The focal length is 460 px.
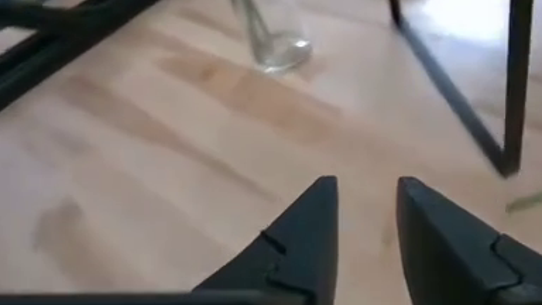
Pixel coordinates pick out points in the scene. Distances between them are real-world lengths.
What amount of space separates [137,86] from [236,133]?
0.461ft

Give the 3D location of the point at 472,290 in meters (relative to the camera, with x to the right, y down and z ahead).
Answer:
(0.027, 0.019, 0.060)

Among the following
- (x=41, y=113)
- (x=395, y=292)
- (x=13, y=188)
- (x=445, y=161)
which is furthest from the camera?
(x=41, y=113)

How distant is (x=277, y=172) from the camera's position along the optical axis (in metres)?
0.331

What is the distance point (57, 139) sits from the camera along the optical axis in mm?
443

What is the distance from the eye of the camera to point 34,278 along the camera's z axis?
0.342 m

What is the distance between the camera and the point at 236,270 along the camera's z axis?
0.217 ft

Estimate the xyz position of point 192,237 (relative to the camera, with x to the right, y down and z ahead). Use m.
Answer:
(-0.050, 0.056, 0.319)

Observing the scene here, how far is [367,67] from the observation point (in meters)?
0.371

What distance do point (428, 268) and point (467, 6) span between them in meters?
0.364

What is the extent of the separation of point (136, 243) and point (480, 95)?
262mm

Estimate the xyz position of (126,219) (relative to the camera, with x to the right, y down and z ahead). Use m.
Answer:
(-0.102, 0.047, 0.350)

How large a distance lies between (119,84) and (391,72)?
0.268 metres

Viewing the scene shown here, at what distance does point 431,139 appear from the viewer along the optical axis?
0.304 metres

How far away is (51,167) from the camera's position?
41.8cm

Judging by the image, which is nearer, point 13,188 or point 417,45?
point 417,45

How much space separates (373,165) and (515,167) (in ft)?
0.295

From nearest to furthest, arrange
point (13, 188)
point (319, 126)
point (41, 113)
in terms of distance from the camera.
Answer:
1. point (319, 126)
2. point (13, 188)
3. point (41, 113)

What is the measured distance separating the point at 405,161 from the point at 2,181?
0.341 meters

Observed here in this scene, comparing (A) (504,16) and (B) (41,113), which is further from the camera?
(B) (41,113)

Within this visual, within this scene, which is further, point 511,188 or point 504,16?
point 504,16

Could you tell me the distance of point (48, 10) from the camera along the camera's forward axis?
1.640ft

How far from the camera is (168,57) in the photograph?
474mm
